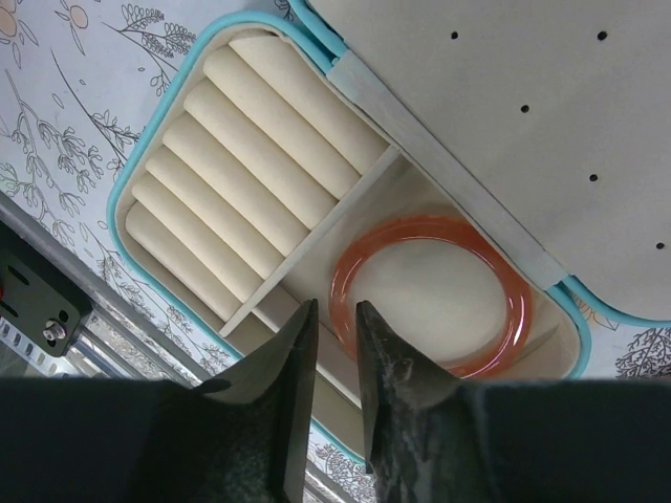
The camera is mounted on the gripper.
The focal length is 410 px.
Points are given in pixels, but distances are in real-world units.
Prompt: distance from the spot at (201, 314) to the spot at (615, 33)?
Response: 15.6 centimetres

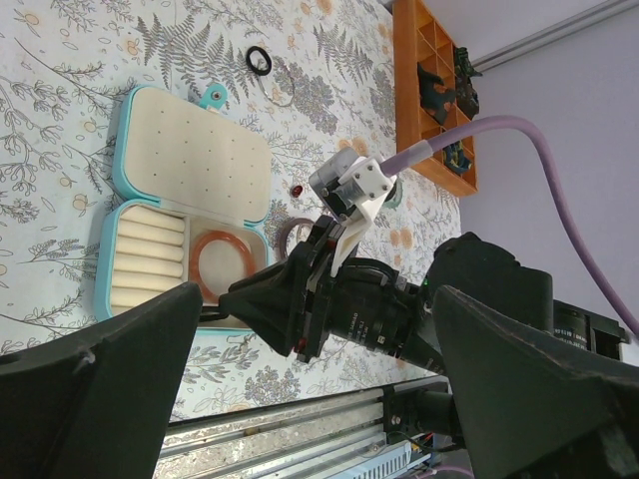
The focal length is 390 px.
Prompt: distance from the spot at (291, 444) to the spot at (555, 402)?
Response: 42.5 centimetres

